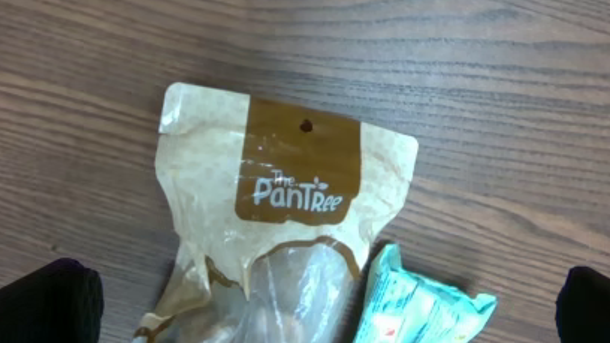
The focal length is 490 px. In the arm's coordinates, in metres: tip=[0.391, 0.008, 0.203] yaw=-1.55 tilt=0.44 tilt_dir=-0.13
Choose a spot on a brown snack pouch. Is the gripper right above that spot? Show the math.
Brown snack pouch: at (284, 175)
Going straight down, the gripper lands at: (299, 175)
Error right in the picture ≈ -0.008 m
Error up in the picture ≈ 0.000 m
Picture right, in the arm's axes = (cos(yaw), sin(yaw)) = (cos(-1.55), sin(-1.55)) = (0.021, -1.000)
Picture up, in the arm's axes = (-sin(yaw), cos(yaw)) = (1.000, 0.021)
Move = error right · picture right + error up · picture up = -0.008 · (0.021, -1.000) + 0.000 · (1.000, 0.021) = (0.000, 0.008) m
Target = tip + move = (0.391, 0.008) + (0.000, 0.008) = (0.391, 0.016) m
Length of the move = √(0.000² + 0.008²) = 0.008 m
Lined up (within 0.02 m)? 0.008 < 0.02, so yes
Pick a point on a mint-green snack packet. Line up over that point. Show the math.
Mint-green snack packet: at (420, 319)
Going straight down, the gripper lands at: (299, 175)
Error right in the picture ≈ 0.069 m
Error up in the picture ≈ -0.083 m
Picture right, in the arm's axes = (cos(yaw), sin(yaw)) = (cos(-1.55), sin(-1.55)) = (0.021, -1.000)
Picture up, in the arm's axes = (-sin(yaw), cos(yaw)) = (1.000, 0.021)
Move = error right · picture right + error up · picture up = 0.069 · (0.021, -1.000) + (-0.083) · (1.000, 0.021) = (-0.082, -0.071) m
Target = tip + move = (0.391, 0.008) + (-0.082, -0.071) = (0.309, -0.063) m
Length of the move = √((-0.082)² + (-0.071)²) = 0.108 m
Lined up before moving (within 0.02 m)? 0.108 ≥ 0.02, so no
